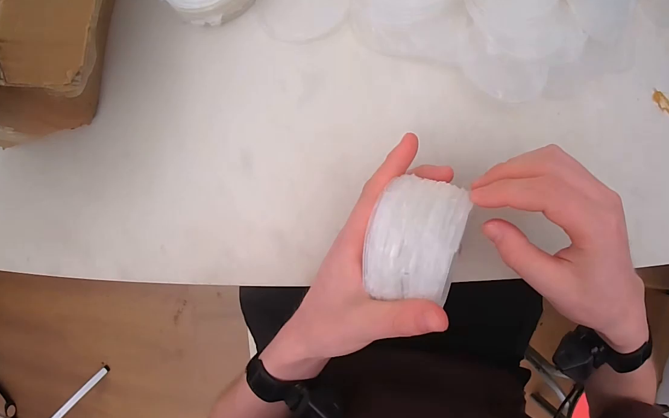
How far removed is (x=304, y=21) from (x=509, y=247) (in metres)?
0.26

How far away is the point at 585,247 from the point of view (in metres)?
0.18

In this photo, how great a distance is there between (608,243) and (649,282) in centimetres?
108.4

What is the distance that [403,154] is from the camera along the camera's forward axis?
0.24 m

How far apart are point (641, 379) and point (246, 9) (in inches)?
21.42

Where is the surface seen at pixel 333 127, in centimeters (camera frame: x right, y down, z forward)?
(-0.2, -7.1, 31.7)

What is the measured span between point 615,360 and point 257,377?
1.053 ft

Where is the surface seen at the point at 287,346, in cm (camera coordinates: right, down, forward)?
(-4.0, 10.9, 28.1)

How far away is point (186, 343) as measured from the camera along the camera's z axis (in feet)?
3.64

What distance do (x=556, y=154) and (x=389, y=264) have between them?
0.13m

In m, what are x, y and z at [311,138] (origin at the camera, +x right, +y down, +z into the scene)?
(-0.021, -0.061, 0.319)

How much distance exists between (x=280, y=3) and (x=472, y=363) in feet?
1.54

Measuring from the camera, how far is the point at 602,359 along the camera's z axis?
0.24 m

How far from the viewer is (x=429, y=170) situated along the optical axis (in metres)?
0.26

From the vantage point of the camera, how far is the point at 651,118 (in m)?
0.31

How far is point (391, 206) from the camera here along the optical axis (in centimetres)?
21.8

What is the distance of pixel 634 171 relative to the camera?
314mm

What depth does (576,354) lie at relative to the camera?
240 mm
